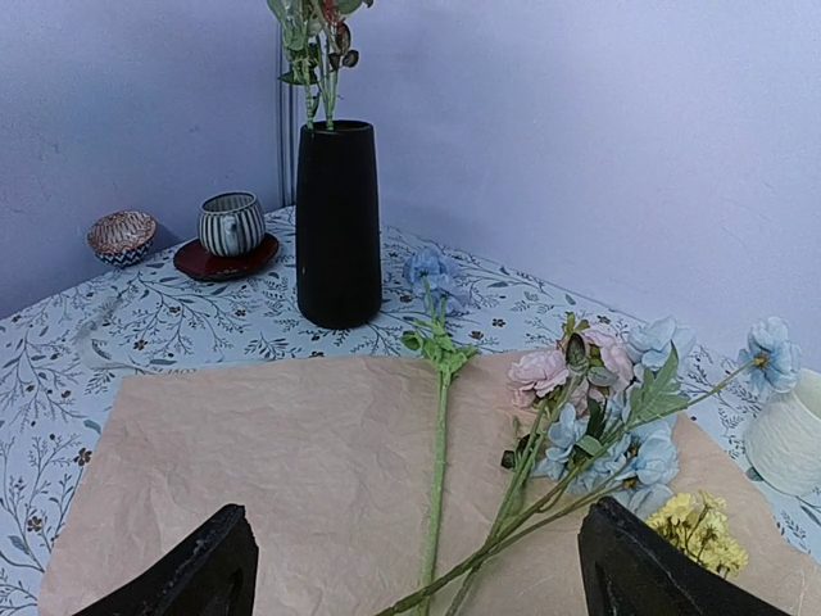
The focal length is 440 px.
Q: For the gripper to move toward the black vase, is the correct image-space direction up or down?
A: up
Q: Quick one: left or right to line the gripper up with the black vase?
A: left
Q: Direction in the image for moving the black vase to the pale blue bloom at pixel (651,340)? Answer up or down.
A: down
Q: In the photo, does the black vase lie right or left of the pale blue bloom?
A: left
